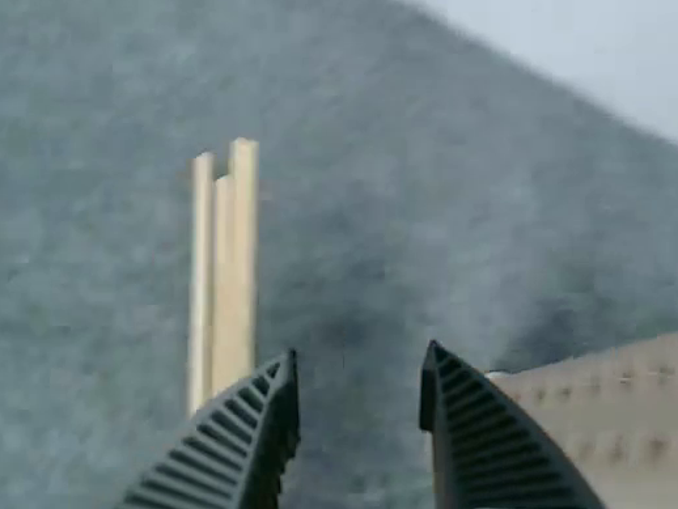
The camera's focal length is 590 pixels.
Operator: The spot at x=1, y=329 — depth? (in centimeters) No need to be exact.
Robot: 23 cm
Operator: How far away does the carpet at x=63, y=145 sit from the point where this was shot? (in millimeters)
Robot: 258 mm
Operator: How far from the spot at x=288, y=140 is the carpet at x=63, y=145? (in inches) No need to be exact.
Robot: 4 in
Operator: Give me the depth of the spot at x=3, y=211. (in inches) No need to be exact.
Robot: 10 in
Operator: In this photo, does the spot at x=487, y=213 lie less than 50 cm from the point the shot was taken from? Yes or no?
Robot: Yes
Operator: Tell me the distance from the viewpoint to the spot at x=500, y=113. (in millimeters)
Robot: 319 mm
